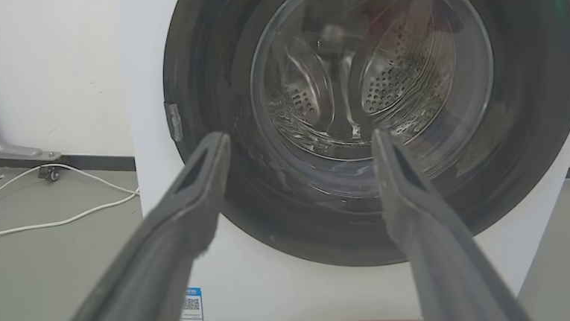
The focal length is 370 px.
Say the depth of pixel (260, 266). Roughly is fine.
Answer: 596 millimeters
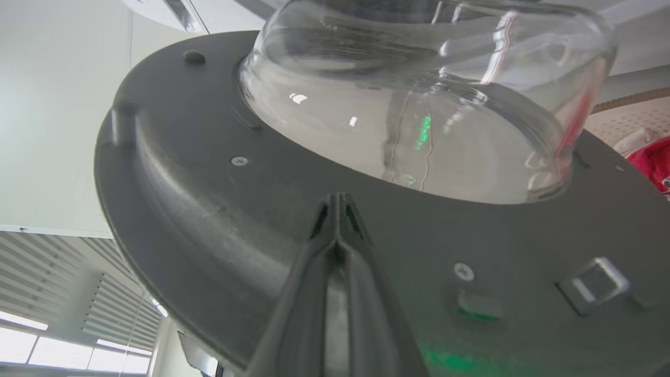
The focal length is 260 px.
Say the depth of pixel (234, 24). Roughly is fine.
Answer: 378 millimeters
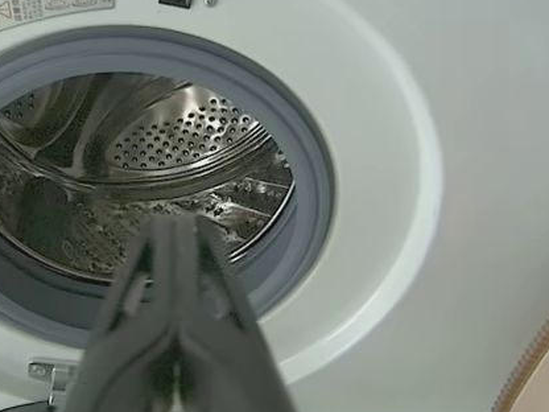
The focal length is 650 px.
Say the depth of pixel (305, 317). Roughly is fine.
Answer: 637 millimeters
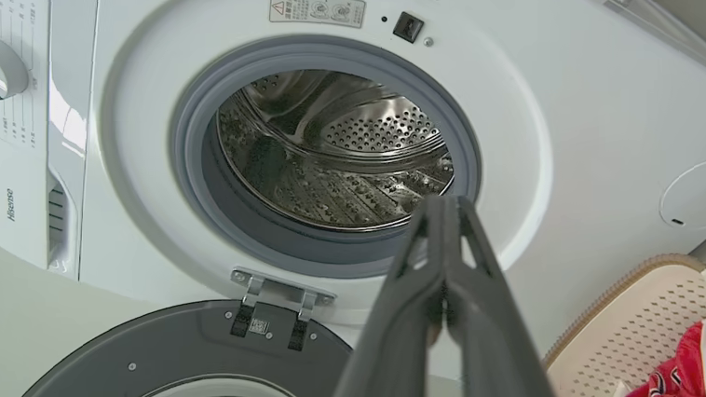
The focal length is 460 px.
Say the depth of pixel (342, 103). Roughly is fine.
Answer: 903 millimeters
